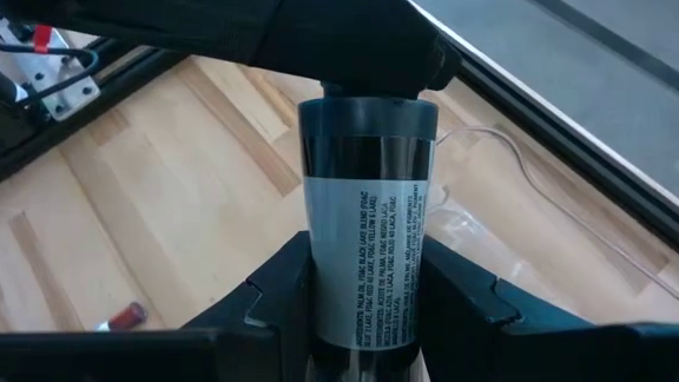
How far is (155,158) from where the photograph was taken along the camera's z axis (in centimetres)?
37.2

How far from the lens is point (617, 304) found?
0.977ft

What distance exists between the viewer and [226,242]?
335 mm

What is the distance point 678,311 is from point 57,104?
57.2 centimetres

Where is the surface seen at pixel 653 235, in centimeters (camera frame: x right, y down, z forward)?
(25.5, 3.6, 31.5)

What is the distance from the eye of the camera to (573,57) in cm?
138.9

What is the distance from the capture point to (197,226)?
34.2 cm

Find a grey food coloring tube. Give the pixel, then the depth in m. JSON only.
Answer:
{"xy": [366, 248], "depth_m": 0.082}

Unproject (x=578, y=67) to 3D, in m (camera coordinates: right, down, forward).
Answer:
(0.849, -0.438, 1.371)

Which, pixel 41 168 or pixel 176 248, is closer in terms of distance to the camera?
pixel 176 248

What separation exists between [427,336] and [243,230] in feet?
0.895

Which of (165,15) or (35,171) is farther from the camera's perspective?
(35,171)

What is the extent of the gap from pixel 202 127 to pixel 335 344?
340 millimetres

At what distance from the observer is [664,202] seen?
31.0 centimetres

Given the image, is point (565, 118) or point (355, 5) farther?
point (565, 118)

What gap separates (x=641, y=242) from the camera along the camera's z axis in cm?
31.4

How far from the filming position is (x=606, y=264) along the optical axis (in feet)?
1.015

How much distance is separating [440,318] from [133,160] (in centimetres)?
37.3
